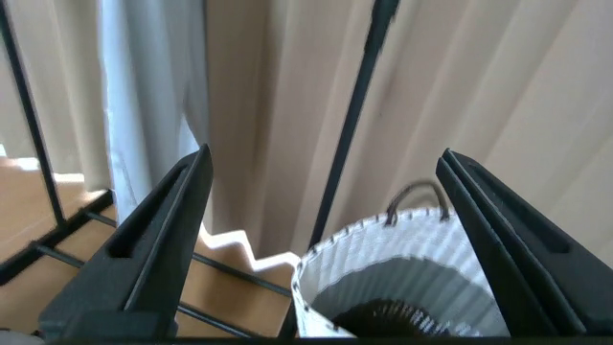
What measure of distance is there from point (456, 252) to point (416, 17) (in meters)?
0.46

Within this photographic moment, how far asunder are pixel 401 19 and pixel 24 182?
116.0cm

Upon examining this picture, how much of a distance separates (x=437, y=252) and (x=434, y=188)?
0.13m

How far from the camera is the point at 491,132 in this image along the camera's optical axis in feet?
2.13

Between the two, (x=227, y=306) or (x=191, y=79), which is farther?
(x=227, y=306)

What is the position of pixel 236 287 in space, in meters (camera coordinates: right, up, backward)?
(-0.186, -0.300, -0.837)

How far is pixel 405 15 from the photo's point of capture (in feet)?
1.85

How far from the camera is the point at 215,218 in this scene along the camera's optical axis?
0.92 meters

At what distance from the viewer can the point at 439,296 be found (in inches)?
27.52

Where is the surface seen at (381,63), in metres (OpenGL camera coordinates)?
(0.151, 0.221, -0.616)

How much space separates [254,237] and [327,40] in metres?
0.61

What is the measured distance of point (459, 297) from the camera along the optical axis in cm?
66.4

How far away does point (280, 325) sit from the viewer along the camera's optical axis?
774 millimetres

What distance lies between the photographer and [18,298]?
0.71 metres

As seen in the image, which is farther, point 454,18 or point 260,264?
point 260,264

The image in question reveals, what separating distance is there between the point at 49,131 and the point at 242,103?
0.64 metres

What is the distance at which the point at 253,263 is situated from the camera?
915 millimetres

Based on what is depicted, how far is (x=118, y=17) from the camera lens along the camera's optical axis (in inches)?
13.65

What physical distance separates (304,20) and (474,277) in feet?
2.02

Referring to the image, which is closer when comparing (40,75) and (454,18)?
(454,18)

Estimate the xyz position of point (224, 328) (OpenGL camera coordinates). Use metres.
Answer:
(-0.193, -0.364, -0.741)
